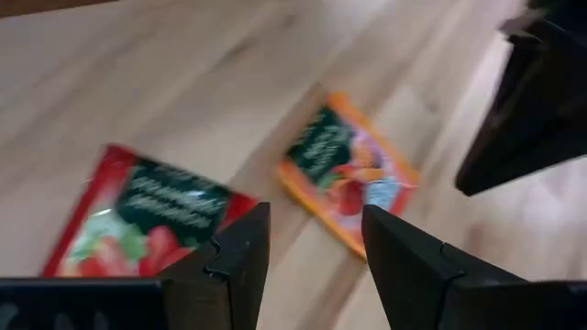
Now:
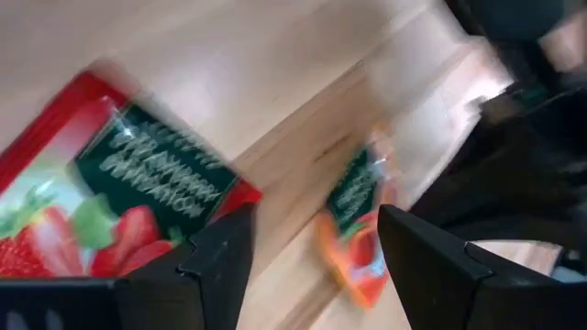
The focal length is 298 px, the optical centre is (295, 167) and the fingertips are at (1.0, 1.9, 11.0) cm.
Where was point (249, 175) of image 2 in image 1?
[244, 189]
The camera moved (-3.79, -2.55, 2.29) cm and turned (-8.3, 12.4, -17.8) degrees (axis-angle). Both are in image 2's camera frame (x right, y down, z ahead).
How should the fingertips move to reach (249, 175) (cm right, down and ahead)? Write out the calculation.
Same point in image 1: (244, 189)
Lens distortion: small
Corrected for the turn = (244, 189) rotated by (8.3, -12.4, 17.8) degrees = (177, 118)
Shift in x = 177 − 249 = -72 px
Pixels from centre = 177 − 295 = -118 px
Depth = (focal length × move right − pixels from centre × move ahead) / shift = (298 × (-3.79) − (-118) × 2.29) / (-72) = (-1129.42 − (-270.22)) / (-72) = -859.2 / (-72) = 11.9 cm
Right of the camera = (x − centre x) × depth / focal length = (249 − 295) × 11.9 / 298 = -1.8 cm
Down from the camera = (y − centre y) × depth / focal length = (175 − 167) × 11.9 / 298 = 0.3 cm
From the fingertips = (right, down, depth) − fingertips = (-1.8, 0.3, 11.9) − (1.0, 1.9, 11.0) = (-2.8, -1.6, 0.9) cm
Between the fingers? maybe
